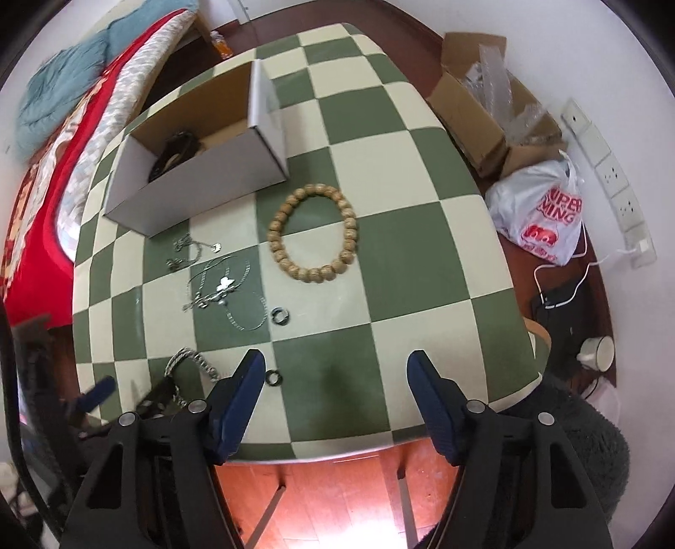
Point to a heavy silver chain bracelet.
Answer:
[191, 355]

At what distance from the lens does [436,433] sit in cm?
6.7

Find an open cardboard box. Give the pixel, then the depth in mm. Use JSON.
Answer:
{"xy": [198, 186], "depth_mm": 191}

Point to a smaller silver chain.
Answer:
(185, 253)

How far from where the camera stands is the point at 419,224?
0.621 feet

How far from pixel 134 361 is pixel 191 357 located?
0.312ft

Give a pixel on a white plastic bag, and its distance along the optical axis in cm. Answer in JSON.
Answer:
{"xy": [540, 211], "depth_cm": 43.8}

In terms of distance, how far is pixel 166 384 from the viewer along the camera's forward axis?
0.607ft

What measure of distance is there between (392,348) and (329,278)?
0.224 feet

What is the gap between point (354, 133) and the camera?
0.215 m

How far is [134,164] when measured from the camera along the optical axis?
212mm

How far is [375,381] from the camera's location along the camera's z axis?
175mm

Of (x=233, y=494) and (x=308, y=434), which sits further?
(x=233, y=494)

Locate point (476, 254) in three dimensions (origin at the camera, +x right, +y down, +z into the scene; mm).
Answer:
(108, -25, 178)

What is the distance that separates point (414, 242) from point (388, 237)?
2.0cm

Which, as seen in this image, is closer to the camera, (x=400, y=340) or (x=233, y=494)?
(x=400, y=340)

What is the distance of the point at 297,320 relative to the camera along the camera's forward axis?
0.633ft

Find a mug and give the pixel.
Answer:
(599, 354)

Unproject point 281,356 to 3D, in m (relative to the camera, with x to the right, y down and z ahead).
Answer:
(-0.041, 0.053, 0.190)

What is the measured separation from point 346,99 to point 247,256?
19.6cm

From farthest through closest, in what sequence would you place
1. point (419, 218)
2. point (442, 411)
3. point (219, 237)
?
point (219, 237) → point (419, 218) → point (442, 411)

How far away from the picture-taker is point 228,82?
19.0 cm

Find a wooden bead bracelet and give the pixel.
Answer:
[313,232]
